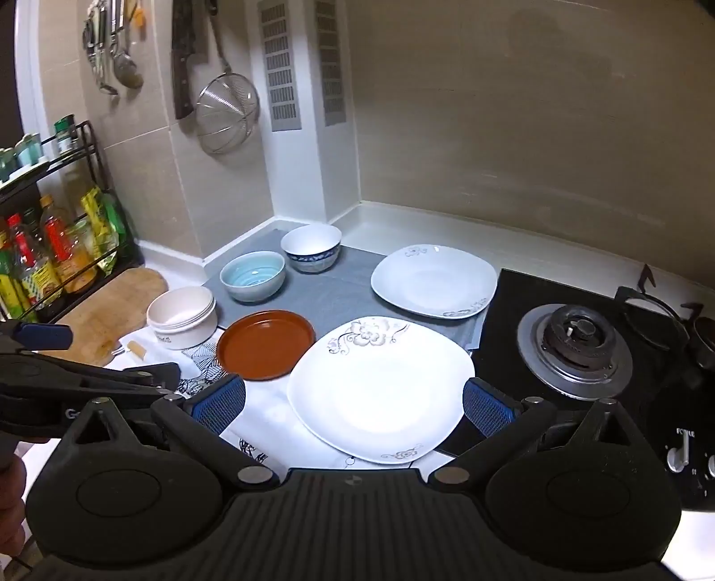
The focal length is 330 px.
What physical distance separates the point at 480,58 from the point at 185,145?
0.526 m

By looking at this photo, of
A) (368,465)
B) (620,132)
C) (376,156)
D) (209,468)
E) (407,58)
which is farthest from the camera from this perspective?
(376,156)

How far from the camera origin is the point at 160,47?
1.113ft

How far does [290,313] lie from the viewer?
1.614ft

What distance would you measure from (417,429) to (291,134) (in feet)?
1.800

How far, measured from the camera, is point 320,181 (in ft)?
2.022

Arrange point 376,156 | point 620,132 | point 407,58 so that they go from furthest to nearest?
1. point 376,156
2. point 407,58
3. point 620,132

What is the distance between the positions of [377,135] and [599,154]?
0.436 metres

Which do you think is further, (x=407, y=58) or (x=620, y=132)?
(x=407, y=58)

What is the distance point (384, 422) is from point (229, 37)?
2.174ft

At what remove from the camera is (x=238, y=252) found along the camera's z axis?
0.656 meters

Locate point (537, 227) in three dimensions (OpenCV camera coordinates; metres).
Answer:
(0.339, -0.143, 0.572)

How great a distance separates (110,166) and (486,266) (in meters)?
0.833

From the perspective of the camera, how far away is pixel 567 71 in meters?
0.379

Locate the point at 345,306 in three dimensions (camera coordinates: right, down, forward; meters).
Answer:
(-0.024, 0.008, 0.521)

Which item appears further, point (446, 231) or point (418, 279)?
point (446, 231)

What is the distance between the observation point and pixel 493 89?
469 millimetres

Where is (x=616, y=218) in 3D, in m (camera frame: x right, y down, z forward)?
(0.465, -0.151, 0.470)

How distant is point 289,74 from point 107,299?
0.575m

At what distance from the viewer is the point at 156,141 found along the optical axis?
45.4 centimetres

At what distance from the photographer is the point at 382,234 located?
2.343 feet

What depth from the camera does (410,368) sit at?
1.291 feet
